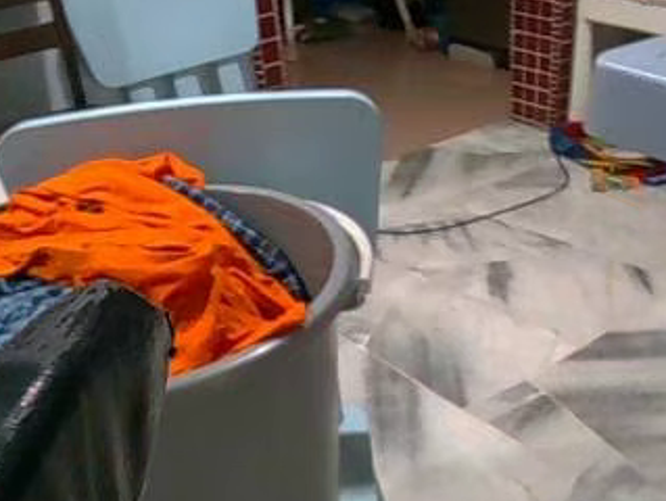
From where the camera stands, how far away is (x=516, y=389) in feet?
4.47

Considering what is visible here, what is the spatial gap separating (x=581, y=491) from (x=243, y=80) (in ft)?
3.25

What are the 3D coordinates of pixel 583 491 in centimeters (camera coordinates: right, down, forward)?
(35.2, 33.9, 115.3)

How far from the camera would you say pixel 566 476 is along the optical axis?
1.18 meters

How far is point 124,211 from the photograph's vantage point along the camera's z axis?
0.71 meters

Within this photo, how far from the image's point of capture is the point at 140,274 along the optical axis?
1.848ft

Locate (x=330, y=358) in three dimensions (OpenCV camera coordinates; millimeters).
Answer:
(-2, 81, 630)

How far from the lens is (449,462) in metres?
1.23

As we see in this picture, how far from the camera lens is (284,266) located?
740 mm

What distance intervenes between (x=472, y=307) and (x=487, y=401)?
27.7 centimetres

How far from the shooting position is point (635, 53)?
1.518ft

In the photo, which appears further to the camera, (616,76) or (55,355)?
(616,76)

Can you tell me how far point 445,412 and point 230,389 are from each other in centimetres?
85.8

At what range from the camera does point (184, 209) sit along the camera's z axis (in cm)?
72.4

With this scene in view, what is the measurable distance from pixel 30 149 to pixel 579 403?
0.91m

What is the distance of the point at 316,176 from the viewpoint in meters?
0.82

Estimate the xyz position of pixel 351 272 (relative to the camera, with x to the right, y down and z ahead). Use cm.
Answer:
(1.3, 1.7, 61.6)

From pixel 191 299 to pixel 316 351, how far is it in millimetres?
92

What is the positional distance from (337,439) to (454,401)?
2.265ft
